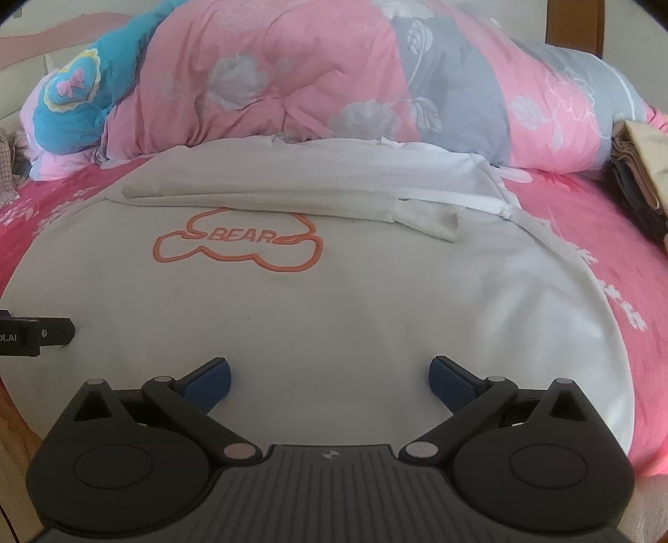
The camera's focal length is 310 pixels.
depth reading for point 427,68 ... 12.8 in.
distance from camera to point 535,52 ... 13.2 in.
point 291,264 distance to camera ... 8.4 in.
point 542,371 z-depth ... 5.9 in.
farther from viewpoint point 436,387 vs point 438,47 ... Point 438,47.
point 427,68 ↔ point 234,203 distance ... 11.9 in.
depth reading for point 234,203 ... 10.7 in.
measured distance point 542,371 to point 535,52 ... 20.9 in.
